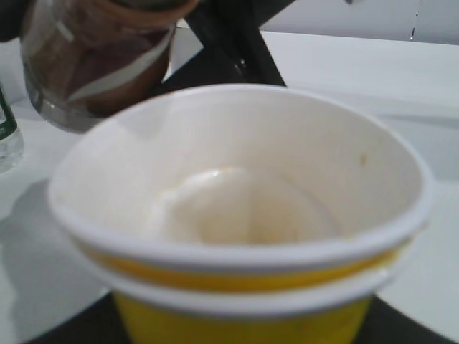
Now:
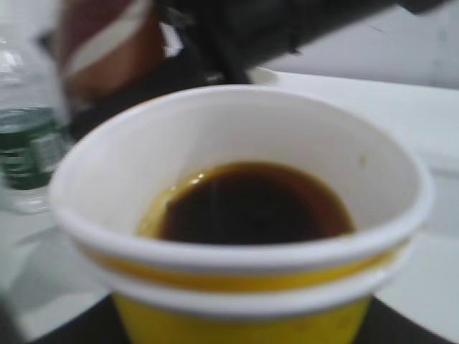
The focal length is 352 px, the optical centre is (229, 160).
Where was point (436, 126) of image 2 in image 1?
[410, 72]
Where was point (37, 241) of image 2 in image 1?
out of view
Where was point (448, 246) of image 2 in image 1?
[438, 190]
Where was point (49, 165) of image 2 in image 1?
out of view
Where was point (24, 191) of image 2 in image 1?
out of view
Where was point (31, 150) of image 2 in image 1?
out of view
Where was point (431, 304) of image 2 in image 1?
[427, 253]
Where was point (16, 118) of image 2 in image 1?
out of view
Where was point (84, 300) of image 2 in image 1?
[14, 282]
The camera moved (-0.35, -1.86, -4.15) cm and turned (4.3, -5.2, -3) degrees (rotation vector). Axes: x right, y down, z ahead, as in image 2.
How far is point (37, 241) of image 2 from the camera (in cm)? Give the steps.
In image 1: out of view, so can't triangulate
Depth ≈ 27.2 cm
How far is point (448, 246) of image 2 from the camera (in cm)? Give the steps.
In image 1: (438, 190)
Lens distortion: small
Corrected for the turn = (438, 190) rotated by (-4.3, 5.2, 3) degrees = (484, 232)
Shift in x = 484 - 448 = 36 px
Pixels from centre = 484 - 229 = 255 px
Depth = (focal length × move right - pixels from centre × move ahead) / shift = (352 × (-0.35) - 255 × (-4.15)) / 36 = (-123.2 - (-1058.25)) / 36 = 935.05 / 36 = 26.0 cm
